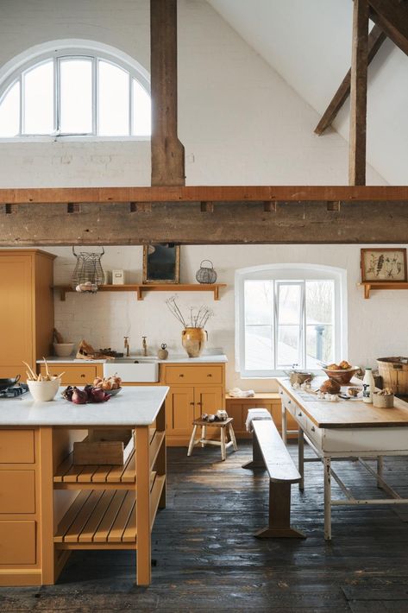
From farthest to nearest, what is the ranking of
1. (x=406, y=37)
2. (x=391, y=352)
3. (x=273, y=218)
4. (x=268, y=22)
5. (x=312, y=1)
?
(x=391, y=352) > (x=268, y=22) > (x=312, y=1) > (x=406, y=37) > (x=273, y=218)

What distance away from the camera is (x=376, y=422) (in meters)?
3.02

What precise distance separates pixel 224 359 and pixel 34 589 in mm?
3258

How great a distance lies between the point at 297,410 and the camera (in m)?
3.94

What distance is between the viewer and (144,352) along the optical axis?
5.92 meters

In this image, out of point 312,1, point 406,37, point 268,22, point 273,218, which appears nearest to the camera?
point 273,218

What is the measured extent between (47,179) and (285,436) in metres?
4.51

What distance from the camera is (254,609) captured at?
2.48 meters

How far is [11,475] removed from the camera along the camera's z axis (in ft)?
8.89

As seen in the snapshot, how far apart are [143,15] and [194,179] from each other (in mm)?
2251

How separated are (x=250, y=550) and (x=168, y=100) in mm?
3088

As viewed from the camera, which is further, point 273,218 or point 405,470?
point 405,470

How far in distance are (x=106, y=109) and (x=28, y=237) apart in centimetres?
391

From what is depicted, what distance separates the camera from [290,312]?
246 inches

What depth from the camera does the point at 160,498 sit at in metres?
3.67

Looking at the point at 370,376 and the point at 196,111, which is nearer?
the point at 370,376

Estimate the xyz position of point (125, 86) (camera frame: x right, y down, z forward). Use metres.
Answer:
(-1.07, -2.99, 6.03)

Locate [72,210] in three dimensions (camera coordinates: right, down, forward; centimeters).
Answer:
(-85, -62, 285)

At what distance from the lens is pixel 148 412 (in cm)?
284

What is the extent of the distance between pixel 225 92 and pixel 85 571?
5.63 metres

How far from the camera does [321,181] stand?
19.6 feet

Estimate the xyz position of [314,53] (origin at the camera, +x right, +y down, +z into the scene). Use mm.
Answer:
(1209, -2764, 4855)

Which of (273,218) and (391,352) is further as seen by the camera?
(391,352)
